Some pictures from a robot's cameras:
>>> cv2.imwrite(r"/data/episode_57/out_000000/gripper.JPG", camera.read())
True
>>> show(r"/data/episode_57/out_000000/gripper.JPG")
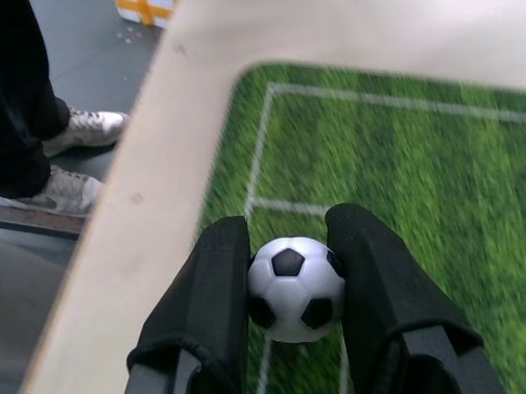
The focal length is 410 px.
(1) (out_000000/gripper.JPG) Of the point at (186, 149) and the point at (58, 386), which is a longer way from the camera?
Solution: the point at (186, 149)
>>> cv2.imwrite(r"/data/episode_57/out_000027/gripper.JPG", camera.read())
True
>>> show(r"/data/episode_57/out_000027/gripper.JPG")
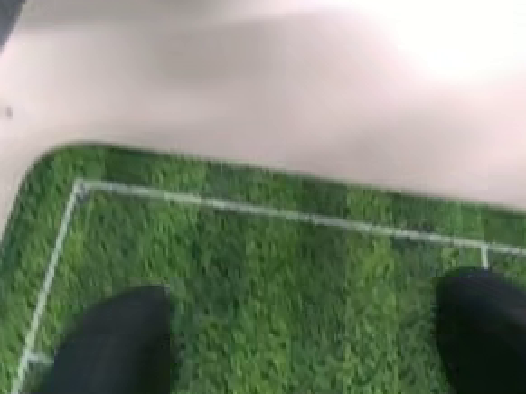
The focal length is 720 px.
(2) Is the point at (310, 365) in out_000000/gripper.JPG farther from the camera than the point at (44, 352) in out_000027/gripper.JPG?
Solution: no
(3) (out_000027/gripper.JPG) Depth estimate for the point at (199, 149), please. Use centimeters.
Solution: approx. 19.1 cm
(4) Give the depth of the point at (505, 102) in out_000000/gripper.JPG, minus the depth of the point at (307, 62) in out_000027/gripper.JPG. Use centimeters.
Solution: -7.6 cm
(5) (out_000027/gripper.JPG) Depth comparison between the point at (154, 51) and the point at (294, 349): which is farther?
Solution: the point at (154, 51)
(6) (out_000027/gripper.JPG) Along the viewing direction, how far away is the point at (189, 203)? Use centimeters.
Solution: approx. 17.6 cm
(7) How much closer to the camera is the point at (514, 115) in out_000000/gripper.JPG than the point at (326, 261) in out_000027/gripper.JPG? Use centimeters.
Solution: 2.9 cm
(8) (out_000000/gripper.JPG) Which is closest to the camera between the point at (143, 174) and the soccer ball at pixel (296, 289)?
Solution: the soccer ball at pixel (296, 289)
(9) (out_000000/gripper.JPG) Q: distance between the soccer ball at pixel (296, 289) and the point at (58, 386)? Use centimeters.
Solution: approx. 6.9 cm
